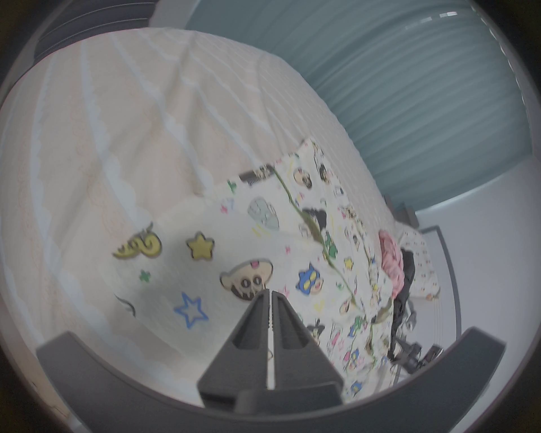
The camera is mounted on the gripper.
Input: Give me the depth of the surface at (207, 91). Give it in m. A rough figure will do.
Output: 0.18m
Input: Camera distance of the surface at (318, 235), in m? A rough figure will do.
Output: 0.21m
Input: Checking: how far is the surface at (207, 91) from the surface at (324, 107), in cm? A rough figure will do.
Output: 86cm
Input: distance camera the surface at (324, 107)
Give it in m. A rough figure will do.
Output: 0.75m
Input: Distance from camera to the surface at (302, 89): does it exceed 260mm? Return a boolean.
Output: true
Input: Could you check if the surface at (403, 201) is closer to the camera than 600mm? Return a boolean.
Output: false
